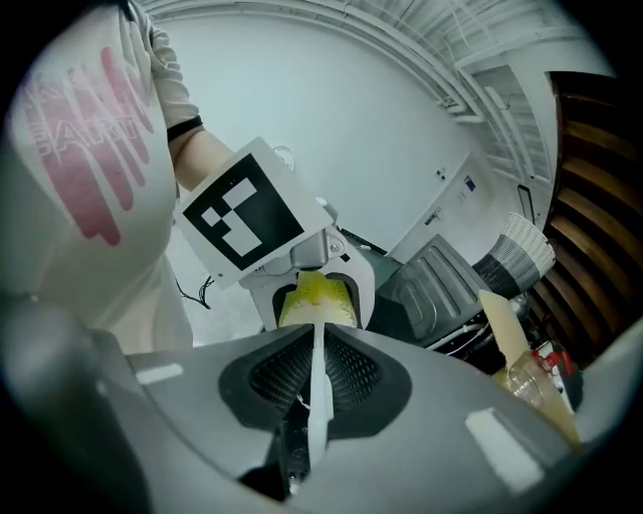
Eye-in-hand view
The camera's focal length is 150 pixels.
the spot at pixel <184, 286> z distance from camera	0.95 meters
the spot at pixel <400, 264> depth from viewpoint	2.53 meters
more distant of the spot at pixel <315, 119> / the spot at pixel <371, 218>	The spot at pixel <371, 218>
the spot at pixel <181, 265> observed depth	1.03 meters
Euclidean the spot at pixel <371, 218>–the spot at pixel <329, 125>	1.30 meters
Euclidean distance the spot at pixel <181, 265> to the spot at pixel <184, 286>	0.21 meters
